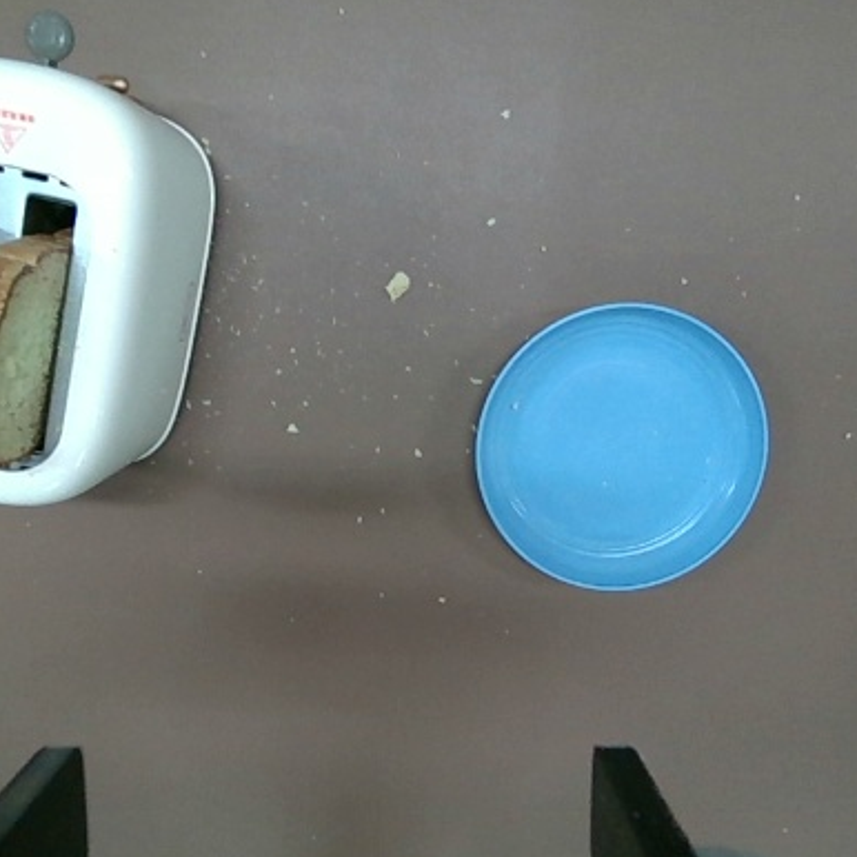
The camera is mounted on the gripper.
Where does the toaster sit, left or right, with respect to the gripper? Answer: Left
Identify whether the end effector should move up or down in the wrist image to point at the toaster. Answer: Up
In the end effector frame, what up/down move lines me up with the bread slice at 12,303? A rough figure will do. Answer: Up: 10 cm
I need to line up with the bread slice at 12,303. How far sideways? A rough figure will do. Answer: Left: 16 cm
